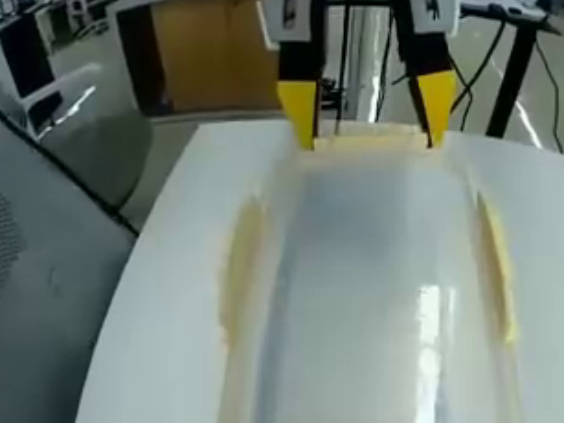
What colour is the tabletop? The tabletop is white.
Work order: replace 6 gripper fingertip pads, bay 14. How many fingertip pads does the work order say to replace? 6 pads
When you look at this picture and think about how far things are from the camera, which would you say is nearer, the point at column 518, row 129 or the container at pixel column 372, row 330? the container at pixel column 372, row 330
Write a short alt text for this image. Gripper fingers at the edge of a clear plastic container on a white tabletop.
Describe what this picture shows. A robot gripper with yellow and black fingertips is positioned at the far end of a translucent plastic container on a white table, with a cluttered room behind it.
